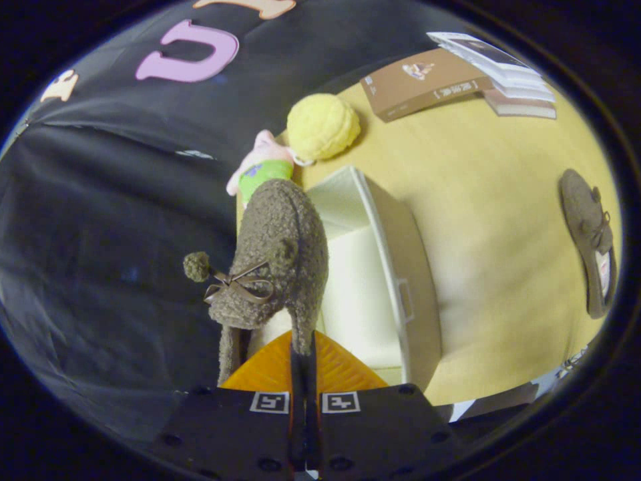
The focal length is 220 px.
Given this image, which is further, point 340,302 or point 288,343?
point 340,302

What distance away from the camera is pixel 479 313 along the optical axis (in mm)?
231

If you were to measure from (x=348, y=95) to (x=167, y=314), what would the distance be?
915mm

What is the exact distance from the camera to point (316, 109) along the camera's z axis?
0.36m

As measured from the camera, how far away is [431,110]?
31.7cm

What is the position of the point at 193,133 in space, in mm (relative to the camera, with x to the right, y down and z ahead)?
(-508, -508, 683)

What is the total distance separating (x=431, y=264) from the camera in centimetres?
29.4

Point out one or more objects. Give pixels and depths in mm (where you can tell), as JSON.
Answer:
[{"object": "open white storage box", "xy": [389, 268], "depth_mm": 155}, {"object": "plush toy", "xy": [262, 167], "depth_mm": 462}, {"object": "yellow table", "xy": [496, 220], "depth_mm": 236}, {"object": "brown fuzzy shoe", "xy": [276, 260]}, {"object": "brown book", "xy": [422, 83]}]

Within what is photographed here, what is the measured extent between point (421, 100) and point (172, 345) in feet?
3.08

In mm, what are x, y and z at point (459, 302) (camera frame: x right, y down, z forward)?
(199, 97, 255)

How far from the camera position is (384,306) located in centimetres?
31.4

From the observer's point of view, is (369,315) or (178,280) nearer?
(369,315)

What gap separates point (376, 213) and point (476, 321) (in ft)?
0.78

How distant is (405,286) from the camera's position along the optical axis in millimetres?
168

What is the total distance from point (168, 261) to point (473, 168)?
2.799 feet

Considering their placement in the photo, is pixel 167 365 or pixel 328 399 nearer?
pixel 328 399

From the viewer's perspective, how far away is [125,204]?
0.55 meters

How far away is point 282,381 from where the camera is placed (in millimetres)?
80
